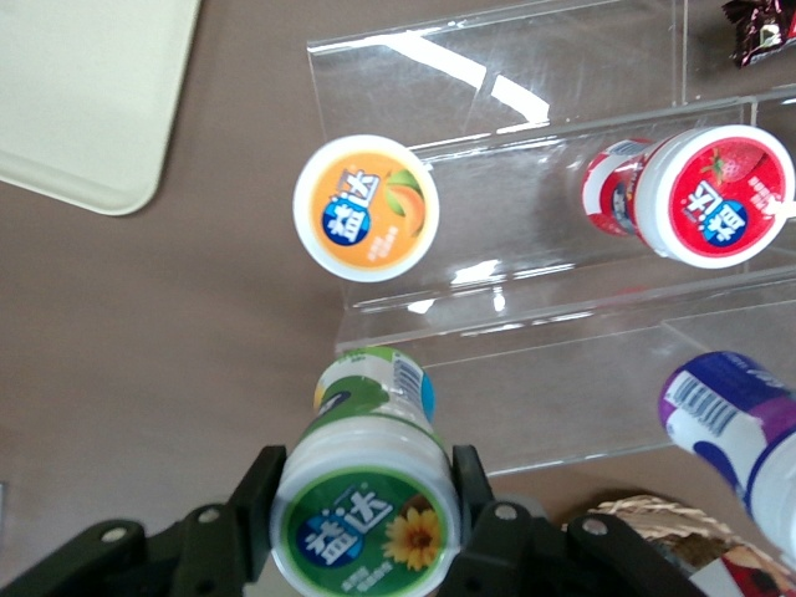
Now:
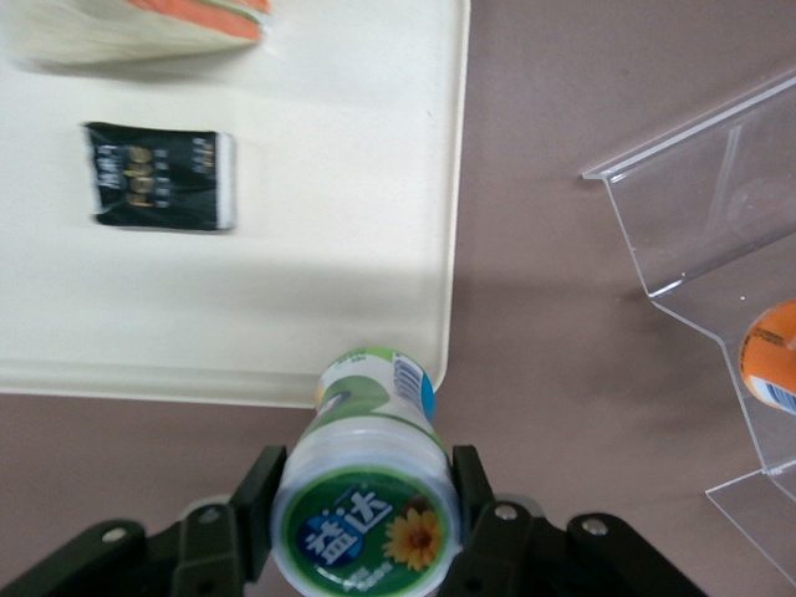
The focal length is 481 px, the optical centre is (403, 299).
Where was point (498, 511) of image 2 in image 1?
on the gripper
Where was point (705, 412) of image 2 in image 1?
[384, 299]
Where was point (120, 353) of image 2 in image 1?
out of view
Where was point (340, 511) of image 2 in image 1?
moved
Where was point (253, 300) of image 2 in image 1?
out of view
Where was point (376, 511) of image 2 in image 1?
moved
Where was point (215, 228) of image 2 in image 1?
out of view
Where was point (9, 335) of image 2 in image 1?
out of view
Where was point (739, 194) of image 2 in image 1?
[442, 110]
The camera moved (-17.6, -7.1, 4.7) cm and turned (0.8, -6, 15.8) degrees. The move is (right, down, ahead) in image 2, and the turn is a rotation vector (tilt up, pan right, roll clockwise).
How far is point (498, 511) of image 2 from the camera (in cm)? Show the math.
Match in image 1: it moves with the camera, so can't triangulate
Estimated depth: about 10.3 cm
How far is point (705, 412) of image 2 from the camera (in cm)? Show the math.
Match in image 1: (384, 299)
Lens distortion: small
Corrected for the turn = (384, 299) rotated by (-0.8, 6, -15.8) degrees = (435, 304)
Parallax in x = 435 - 705 = -270 px
Pixels from centre = 435 - 403 = 32 px
Depth = (focal length * move right - pixels from centre * move ahead) / parallax = (481 * (-17.6) - 32 * 4.7) / (-270) = (-8465.6 - 150.4) / (-270) = -8616 / (-270) = 31.9 cm
